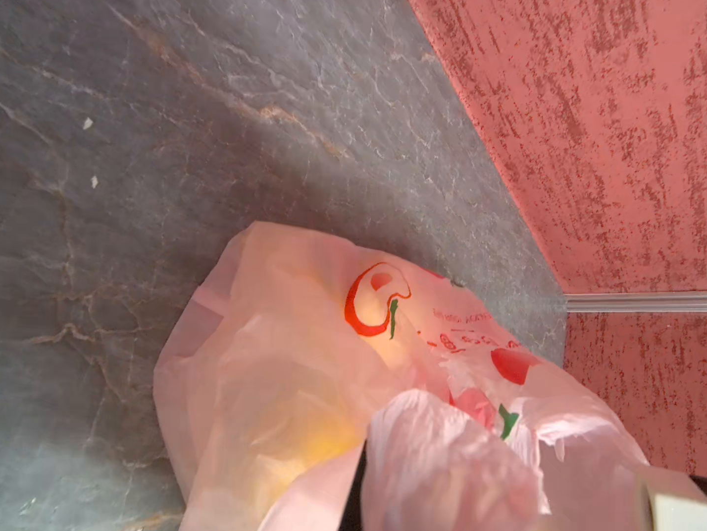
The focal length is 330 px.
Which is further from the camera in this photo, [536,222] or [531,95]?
[536,222]

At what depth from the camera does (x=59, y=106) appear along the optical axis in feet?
0.607

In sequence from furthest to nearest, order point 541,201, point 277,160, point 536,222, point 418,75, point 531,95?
point 536,222, point 541,201, point 531,95, point 418,75, point 277,160

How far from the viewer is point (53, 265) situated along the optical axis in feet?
0.589

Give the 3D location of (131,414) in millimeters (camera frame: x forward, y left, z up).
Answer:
(196, 120, -76)

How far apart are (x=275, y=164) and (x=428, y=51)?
305 millimetres

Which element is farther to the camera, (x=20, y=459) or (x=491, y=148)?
(x=491, y=148)

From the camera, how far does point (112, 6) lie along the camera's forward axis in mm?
203

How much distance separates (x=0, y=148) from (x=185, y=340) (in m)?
0.119

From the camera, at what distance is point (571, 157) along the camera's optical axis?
1.714 feet

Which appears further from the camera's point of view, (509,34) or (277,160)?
(509,34)

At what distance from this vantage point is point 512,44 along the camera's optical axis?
0.428 m

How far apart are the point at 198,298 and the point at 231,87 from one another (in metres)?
0.142

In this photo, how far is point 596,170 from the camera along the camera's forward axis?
52.2 cm

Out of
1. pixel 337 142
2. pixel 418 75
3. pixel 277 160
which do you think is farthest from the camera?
pixel 418 75

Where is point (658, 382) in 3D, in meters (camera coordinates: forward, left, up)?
(0.667, -0.661, -0.236)

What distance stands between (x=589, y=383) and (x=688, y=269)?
310 millimetres

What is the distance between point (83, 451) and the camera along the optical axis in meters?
0.182

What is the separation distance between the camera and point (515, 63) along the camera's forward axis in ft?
1.458

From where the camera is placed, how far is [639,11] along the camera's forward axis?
346 mm

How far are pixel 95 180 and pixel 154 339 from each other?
3.42 inches

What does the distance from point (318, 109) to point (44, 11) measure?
0.172 meters

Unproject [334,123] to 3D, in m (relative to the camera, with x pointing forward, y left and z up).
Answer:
(0.314, 0.016, 0.124)
